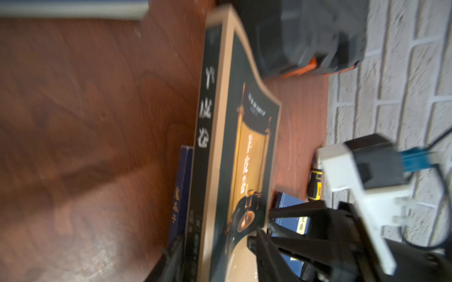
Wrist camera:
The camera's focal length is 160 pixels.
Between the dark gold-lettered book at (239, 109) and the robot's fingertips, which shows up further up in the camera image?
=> The dark gold-lettered book at (239, 109).
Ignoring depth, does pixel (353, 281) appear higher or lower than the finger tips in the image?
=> Lower.
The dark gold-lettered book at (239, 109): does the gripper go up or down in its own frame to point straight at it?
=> Up.
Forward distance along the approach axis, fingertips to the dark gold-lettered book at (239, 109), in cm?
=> 3.0 cm.
